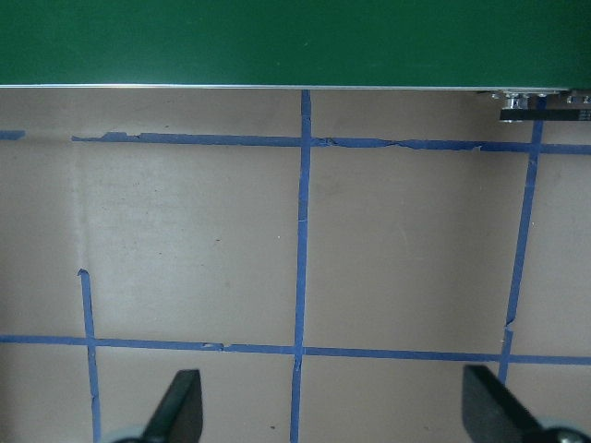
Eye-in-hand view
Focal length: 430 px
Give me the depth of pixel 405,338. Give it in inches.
19.5 in

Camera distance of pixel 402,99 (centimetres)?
43.9 cm

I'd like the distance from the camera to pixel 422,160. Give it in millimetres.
452 mm

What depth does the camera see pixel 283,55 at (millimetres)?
367 mm

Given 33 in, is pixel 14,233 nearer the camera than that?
yes

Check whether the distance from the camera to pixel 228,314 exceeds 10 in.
yes

